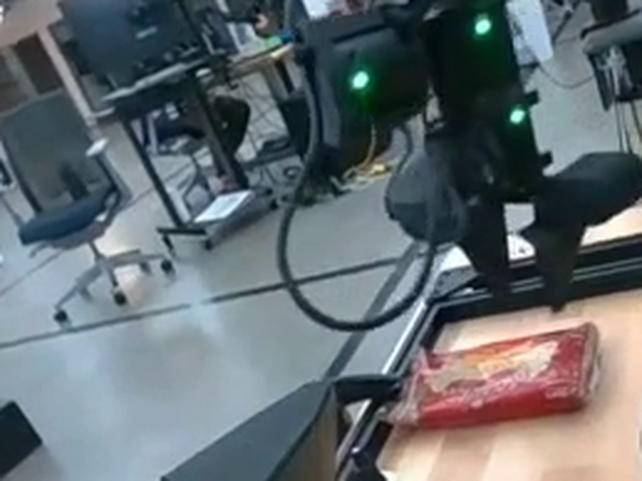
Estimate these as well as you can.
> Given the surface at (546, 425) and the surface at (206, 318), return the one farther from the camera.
the surface at (206, 318)
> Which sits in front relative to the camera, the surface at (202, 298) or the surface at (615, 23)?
the surface at (615, 23)
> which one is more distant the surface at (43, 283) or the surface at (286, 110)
the surface at (43, 283)
